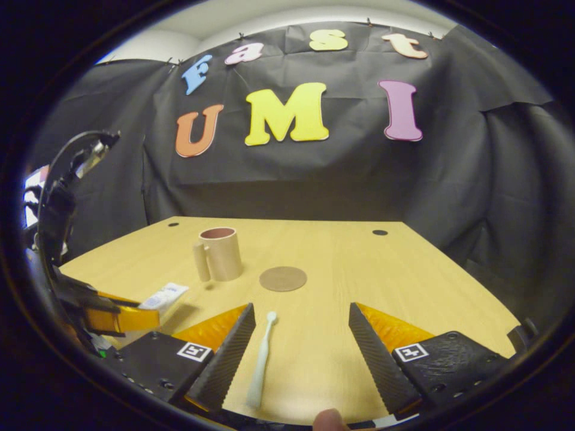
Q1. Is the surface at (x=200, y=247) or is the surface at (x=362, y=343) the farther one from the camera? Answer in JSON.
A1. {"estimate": "surface at (x=200, y=247)"}

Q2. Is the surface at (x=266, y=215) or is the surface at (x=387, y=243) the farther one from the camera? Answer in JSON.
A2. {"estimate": "surface at (x=266, y=215)"}

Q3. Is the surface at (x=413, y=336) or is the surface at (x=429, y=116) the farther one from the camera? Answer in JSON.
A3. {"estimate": "surface at (x=429, y=116)"}

